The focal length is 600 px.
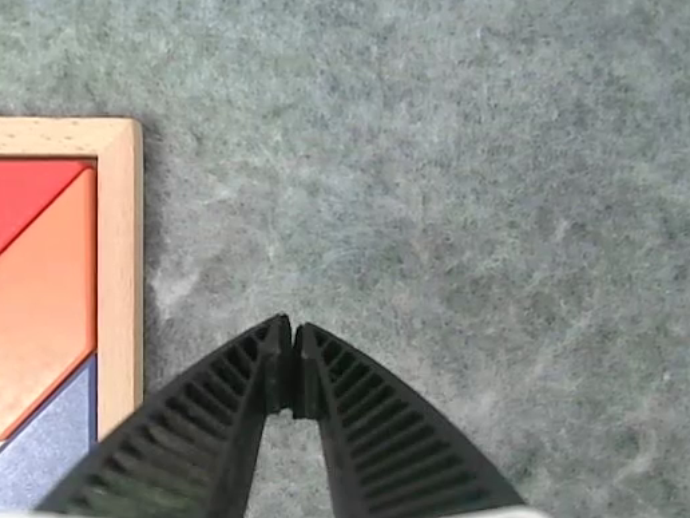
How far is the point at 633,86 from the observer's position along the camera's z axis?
0.578 ft

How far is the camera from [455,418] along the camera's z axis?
0.174 m

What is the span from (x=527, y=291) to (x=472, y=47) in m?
0.072

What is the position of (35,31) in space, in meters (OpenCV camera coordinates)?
(-0.087, -0.064, 0.167)

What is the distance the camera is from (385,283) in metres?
0.173

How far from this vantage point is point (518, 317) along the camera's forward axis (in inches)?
6.87

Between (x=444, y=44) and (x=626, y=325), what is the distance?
0.317 feet

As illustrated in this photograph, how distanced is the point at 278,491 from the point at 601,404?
95 millimetres

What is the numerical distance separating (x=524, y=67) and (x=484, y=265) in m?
0.059

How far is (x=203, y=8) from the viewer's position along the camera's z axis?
169mm

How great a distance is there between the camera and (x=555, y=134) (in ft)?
0.575

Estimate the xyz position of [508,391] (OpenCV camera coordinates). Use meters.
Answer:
(0.047, 0.038, 0.174)

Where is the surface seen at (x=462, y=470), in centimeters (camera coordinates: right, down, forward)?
(1.7, 3.1, 8.9)

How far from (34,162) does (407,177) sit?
101 mm

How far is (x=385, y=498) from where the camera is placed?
0.277ft

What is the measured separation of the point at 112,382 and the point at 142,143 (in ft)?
0.215

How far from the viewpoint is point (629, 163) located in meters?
0.177

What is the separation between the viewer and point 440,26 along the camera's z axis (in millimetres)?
173
